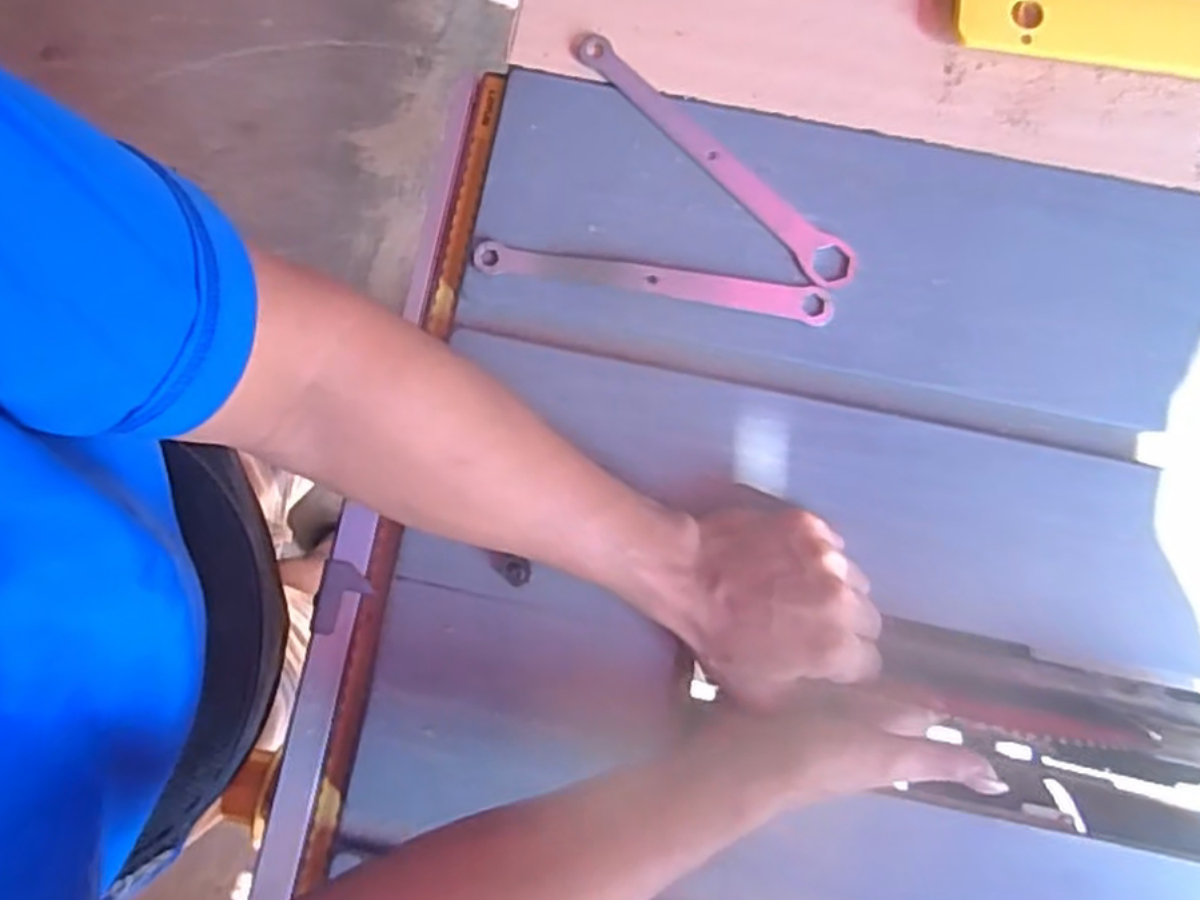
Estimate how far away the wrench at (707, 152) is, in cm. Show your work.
Edges: (588, 33), (846, 282)
Physical size across the line of sight: about 22.7 cm
Apparent size = sqrt((846 - 588)^2 + (282 - 33)^2) = 359 px
Focal length: about 850 px
Distance = focal length * physical size / apparent size = 850 * 22.7 / 359 = 53.7 cm
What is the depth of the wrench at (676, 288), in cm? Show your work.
Edges: (472, 257), (834, 308)
Physical size across the line of sight: about 22.3 cm
Apparent size = sqrt((834 - 472)^2 + (308 - 257)^2) = 366 px
Distance = focal length * physical size / apparent size = 850 * 22.3 / 366 = 51.8 cm
